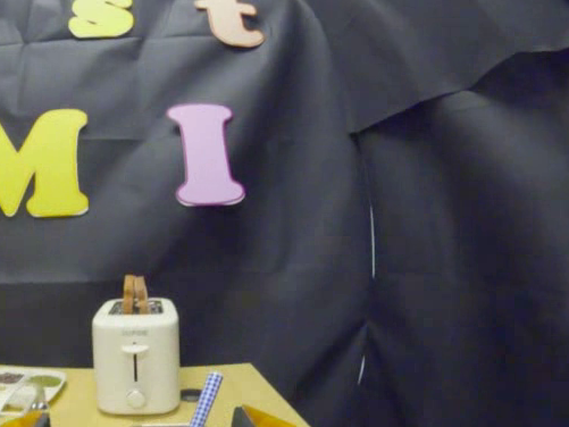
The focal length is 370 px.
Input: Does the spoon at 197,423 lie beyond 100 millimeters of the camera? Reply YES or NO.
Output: YES
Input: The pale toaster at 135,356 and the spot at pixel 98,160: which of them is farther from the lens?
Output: the spot at pixel 98,160
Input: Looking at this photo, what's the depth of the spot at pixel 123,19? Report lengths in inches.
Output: 34.7 inches
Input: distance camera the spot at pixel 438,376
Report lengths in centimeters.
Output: 67.1 centimeters
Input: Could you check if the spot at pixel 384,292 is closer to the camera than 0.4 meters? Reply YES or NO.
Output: NO
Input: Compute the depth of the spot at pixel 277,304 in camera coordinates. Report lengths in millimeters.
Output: 884 millimeters
